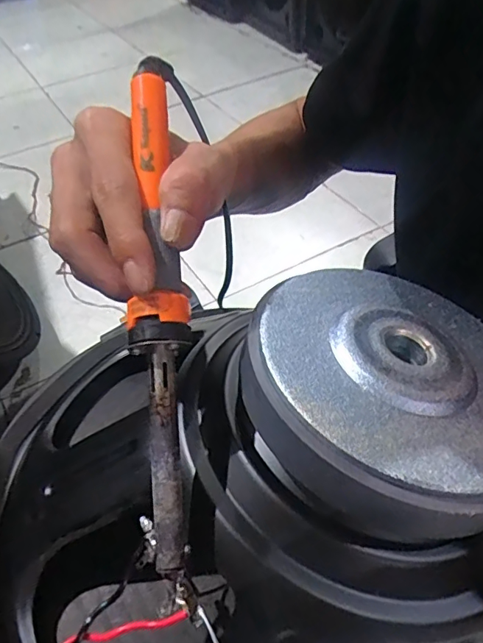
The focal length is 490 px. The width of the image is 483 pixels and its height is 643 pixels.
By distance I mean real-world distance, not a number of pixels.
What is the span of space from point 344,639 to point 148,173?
0.650 feet

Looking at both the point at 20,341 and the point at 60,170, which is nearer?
the point at 60,170

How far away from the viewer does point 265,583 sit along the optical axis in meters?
0.187

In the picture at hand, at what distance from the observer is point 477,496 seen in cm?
17.1

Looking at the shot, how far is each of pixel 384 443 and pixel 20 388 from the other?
0.745 metres

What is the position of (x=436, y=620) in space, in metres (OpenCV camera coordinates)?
(0.074, 0.114, 0.186)

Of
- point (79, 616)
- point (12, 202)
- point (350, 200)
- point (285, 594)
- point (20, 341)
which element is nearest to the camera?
point (285, 594)

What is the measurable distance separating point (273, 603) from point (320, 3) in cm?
179.9

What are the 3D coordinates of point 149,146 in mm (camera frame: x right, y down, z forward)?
(-40, -75, 209)

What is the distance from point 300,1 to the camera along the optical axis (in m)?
1.593

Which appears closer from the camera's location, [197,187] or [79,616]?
[197,187]

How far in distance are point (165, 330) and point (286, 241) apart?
0.793 meters

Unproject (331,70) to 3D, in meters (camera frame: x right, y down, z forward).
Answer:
(0.068, -0.190, 0.370)

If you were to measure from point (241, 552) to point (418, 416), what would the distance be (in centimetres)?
8.7

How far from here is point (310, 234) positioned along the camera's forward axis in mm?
979

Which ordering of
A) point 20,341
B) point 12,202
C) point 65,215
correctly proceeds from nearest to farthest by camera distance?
point 65,215 → point 20,341 → point 12,202

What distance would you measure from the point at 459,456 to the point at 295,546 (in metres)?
0.071

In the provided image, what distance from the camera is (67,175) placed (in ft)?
0.713

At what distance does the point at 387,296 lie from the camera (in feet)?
0.819

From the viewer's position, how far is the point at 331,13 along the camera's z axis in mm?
1585

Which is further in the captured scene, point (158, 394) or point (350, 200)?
point (350, 200)

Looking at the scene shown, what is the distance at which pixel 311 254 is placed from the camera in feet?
3.192

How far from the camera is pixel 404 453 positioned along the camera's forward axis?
0.176 meters
